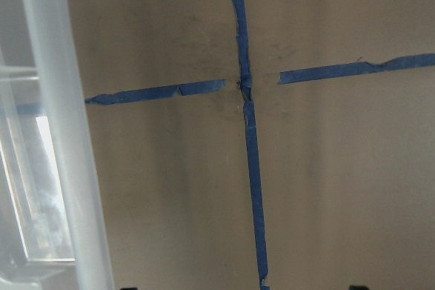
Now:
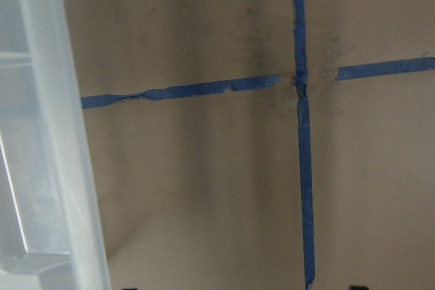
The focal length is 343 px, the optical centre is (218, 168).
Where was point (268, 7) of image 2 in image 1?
[211, 15]
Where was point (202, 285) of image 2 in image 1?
[160, 284]
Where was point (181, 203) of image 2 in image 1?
[136, 205]
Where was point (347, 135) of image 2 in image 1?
[291, 136]
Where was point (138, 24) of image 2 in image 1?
[85, 30]
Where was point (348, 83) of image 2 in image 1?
[290, 87]
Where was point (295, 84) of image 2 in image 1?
[240, 88]
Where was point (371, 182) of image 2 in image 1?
[316, 180]
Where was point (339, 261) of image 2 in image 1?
[290, 256]
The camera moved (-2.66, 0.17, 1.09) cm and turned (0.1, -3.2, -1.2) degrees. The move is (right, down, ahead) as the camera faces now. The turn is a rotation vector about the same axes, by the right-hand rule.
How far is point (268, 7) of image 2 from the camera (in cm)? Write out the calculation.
In image 1: (211, 15)
Lens distortion: small
Corrected for the turn = (211, 15) rotated by (-0.1, 3.2, 1.2) degrees = (233, 16)
Shift in x = 233 - 268 = -35 px
Pixels from centre = 233 - 218 = 15 px
Depth = (focal length * move right - pixels from centre * move ahead) / shift = (343 * (-2.66) - 15 * 1.09) / (-35) = (-912.38 - 16.35) / (-35) = -928.73 / (-35) = 26.5 cm
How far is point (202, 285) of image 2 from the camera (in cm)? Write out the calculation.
In image 1: (160, 284)
Lens distortion: small
Corrected for the turn = (160, 284) rotated by (-0.1, 3.2, 1.2) degrees = (177, 283)
Shift in x = 177 - 202 = -25 px
Pixels from centre = 177 - 218 = -41 px
Depth = (focal length * move right - pixels from centre * move ahead) / shift = (343 * (-2.66) - (-41) * 1.09) / (-25) = (-912.38 - (-44.69)) / (-25) = -867.69 / (-25) = 34.7 cm
